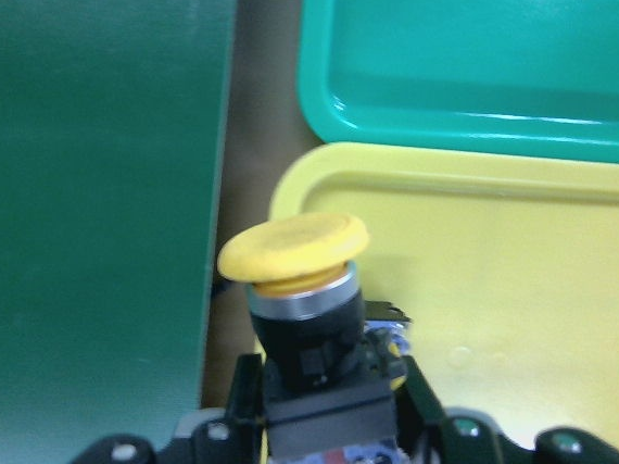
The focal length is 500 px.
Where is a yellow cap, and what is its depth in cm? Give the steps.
Pixel: (278, 254)
Opposite edges: (220, 270), (368, 237)
Span in pixels = sqrt((368 - 220)**2 + (270 - 237)**2) = 152 px
Real span ~ 4.2 cm
Depth = focal length * real span / span in pixels = 500 * 4.2 / 152 = 13.8 cm
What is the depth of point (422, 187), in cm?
27.7
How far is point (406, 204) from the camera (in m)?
0.28
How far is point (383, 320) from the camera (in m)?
0.27
